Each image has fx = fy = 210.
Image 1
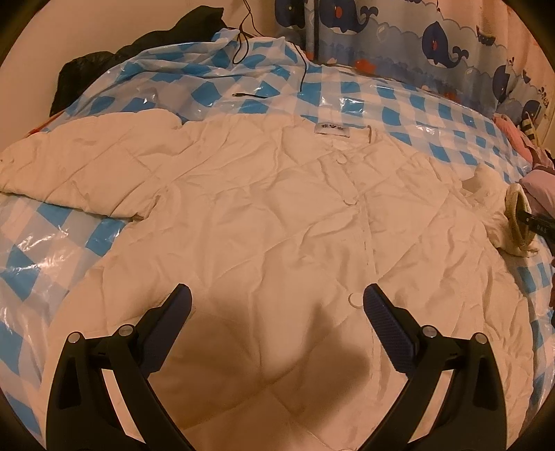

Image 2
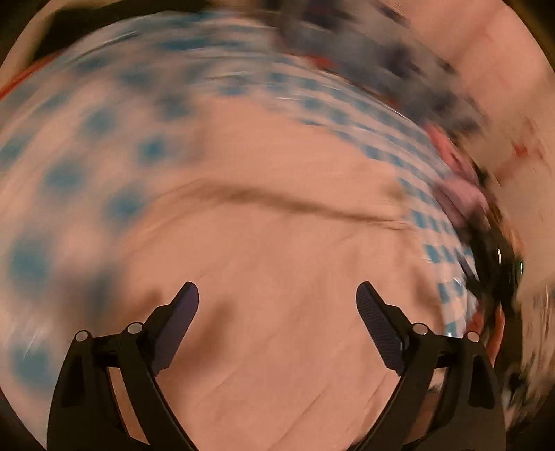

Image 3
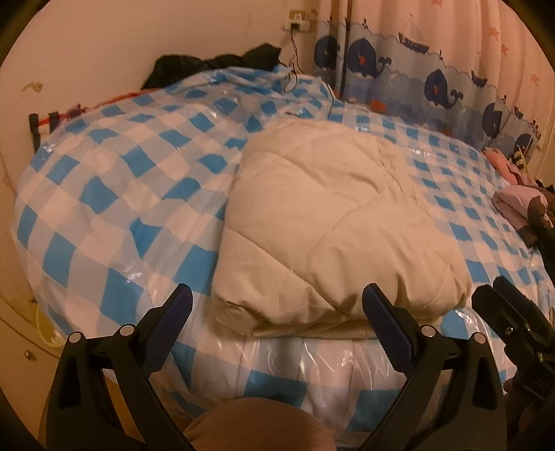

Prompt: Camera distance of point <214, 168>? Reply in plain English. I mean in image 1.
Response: From where the picture was taken, point <214, 168> is about 26.4 cm away.

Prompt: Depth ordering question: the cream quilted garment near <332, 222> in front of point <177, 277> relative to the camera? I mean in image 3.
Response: Yep.

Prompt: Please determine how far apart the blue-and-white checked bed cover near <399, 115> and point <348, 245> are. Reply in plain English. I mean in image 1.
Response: The 3D distance between the blue-and-white checked bed cover near <399, 115> and point <348, 245> comes to 46.6 cm.

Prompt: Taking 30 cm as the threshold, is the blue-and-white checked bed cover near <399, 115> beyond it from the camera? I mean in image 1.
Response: Yep.

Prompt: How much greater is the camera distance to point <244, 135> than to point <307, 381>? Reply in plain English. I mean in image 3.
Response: Point <244, 135> is more remote from the camera than point <307, 381> by 35.4 cm.

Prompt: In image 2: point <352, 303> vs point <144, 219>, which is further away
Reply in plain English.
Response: Of the two, point <352, 303> and point <144, 219>, the farther is point <352, 303>.

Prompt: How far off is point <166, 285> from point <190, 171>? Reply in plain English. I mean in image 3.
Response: Point <190, 171> and point <166, 285> sit about 22.8 cm from each other.

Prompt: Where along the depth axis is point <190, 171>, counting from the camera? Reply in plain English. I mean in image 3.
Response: The camera sees point <190, 171> at a depth of 35.4 cm.

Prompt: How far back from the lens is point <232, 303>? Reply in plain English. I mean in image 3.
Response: Along the camera's viewing axis, point <232, 303> is 12.2 cm out.

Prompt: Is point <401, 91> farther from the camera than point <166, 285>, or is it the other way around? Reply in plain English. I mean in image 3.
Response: For point <401, 91> versus point <166, 285>, the deeper object is point <401, 91>.

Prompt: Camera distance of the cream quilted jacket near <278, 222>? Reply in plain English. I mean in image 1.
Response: Looking through the camera, the cream quilted jacket near <278, 222> is about 21.1 cm away.

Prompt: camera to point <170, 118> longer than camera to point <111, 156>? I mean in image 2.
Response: Yep.

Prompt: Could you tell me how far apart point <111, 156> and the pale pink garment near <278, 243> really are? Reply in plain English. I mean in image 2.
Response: The segment joining point <111, 156> and the pale pink garment near <278, 243> has a length of 25.6 cm.

